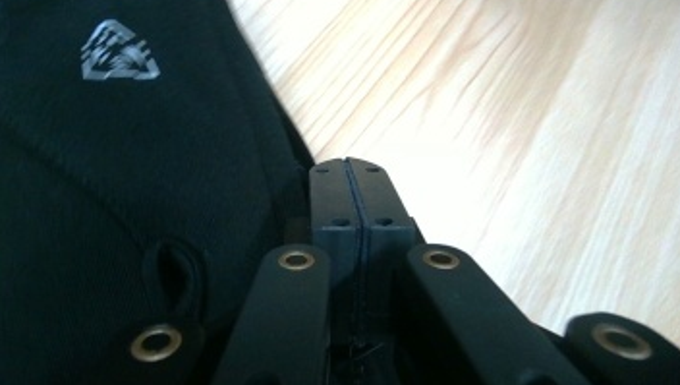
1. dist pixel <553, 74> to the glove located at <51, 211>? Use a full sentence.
In the real scene, pixel <553, 74> and the glove located at <51, 211> are separated by 161 millimetres, point to point.
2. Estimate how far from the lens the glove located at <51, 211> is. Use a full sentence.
The depth at the glove located at <51, 211> is 86 millimetres.
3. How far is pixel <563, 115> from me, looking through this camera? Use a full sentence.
Measured from the camera, pixel <563, 115> is 151 millimetres away.
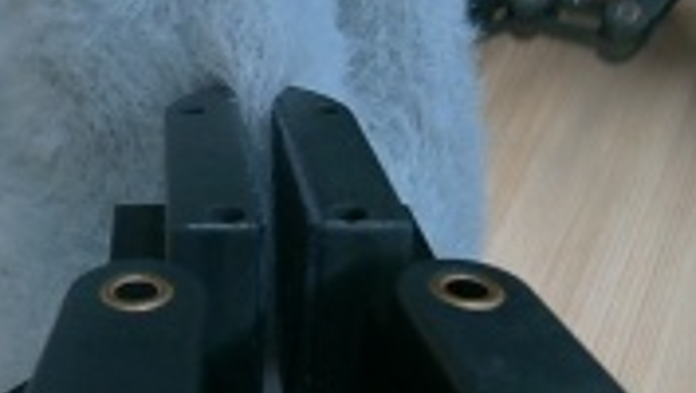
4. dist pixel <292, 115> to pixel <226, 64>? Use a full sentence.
In the real scene, pixel <292, 115> and pixel <226, 64> are separated by 19 millimetres, point to point.
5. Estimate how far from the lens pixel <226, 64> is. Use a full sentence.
The depth at pixel <226, 64> is 125 millimetres.
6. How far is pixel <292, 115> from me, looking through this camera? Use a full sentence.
Measured from the camera, pixel <292, 115> is 112 millimetres away.
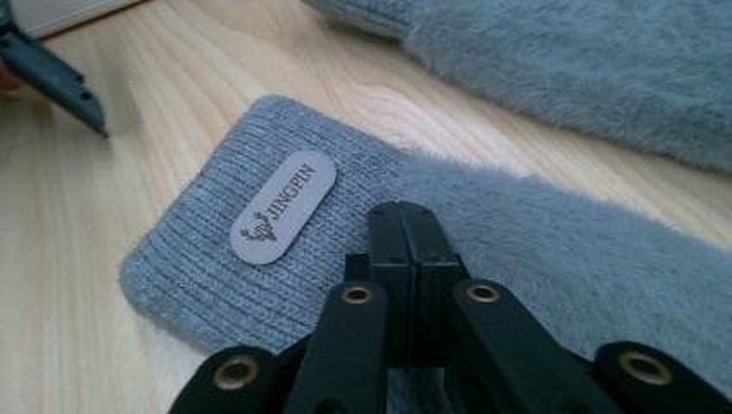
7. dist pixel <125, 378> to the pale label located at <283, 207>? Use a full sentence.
In the real scene, pixel <125, 378> and the pale label located at <283, 207> are separated by 72 millimetres, point to point.
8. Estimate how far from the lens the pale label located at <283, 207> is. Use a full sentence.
The depth at the pale label located at <283, 207> is 121 millimetres.
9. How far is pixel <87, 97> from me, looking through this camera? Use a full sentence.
Measured from the camera, pixel <87, 97> is 148 millimetres away.
